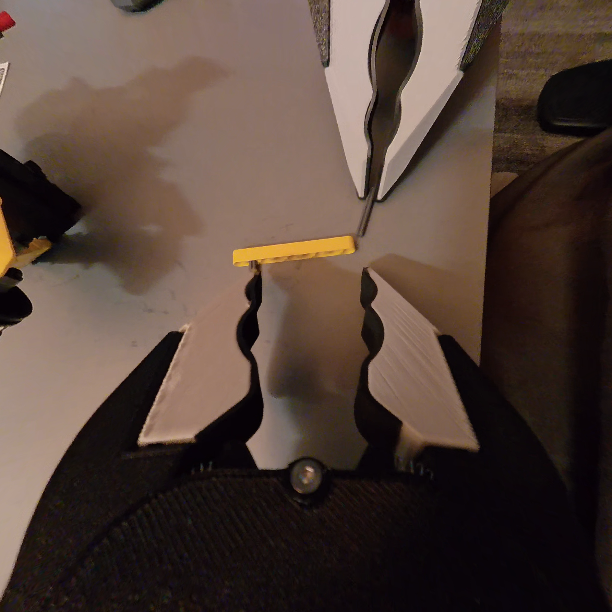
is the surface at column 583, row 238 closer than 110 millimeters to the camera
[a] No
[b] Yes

[a]

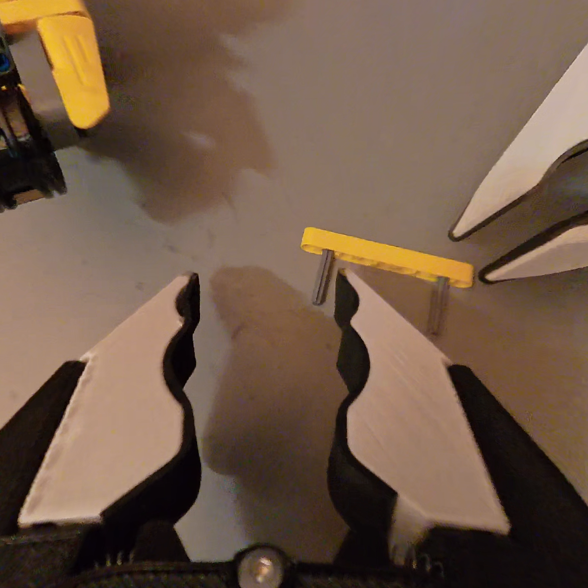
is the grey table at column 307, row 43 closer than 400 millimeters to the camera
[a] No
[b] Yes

[b]

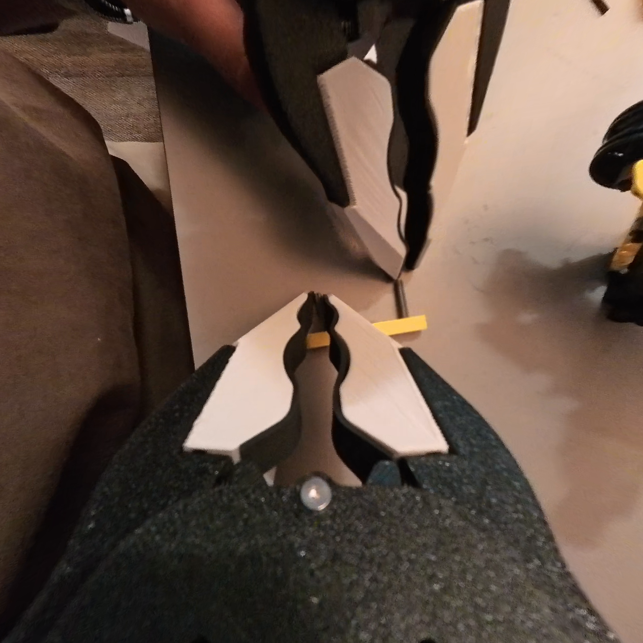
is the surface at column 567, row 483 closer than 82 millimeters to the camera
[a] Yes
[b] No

[b]

